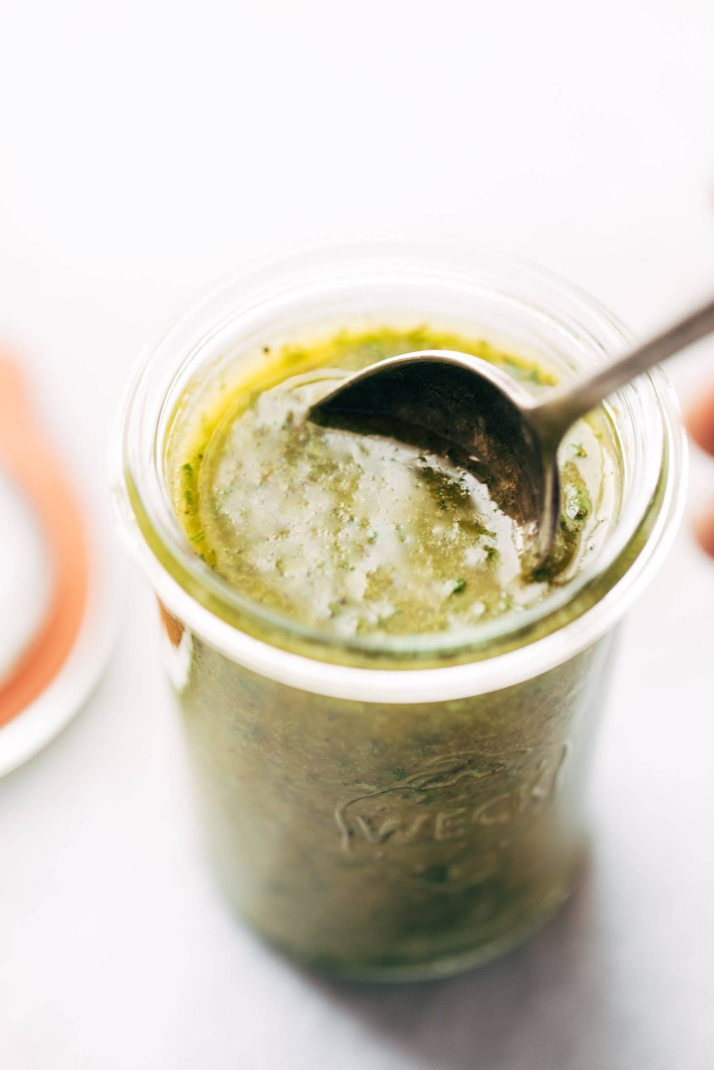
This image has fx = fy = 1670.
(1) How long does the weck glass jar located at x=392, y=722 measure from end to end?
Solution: 9.2 cm
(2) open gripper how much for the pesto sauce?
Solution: 5.4 cm
